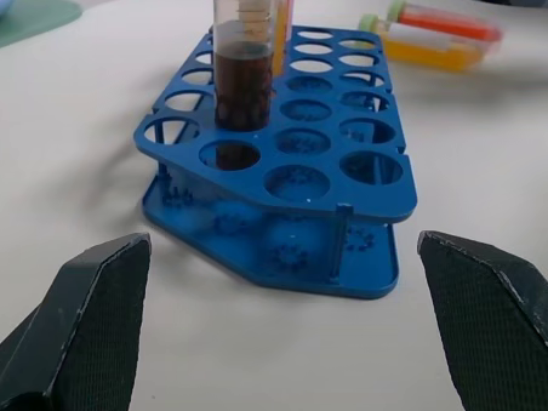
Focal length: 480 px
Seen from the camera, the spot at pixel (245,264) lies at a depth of 21.4 cm.
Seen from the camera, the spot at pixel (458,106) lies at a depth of 38.3 cm.
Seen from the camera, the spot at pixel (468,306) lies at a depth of 8.4 cm.
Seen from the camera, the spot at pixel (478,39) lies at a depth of 43.8 cm.
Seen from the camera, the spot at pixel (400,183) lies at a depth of 19.9 cm.
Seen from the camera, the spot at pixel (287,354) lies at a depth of 18.4 cm.
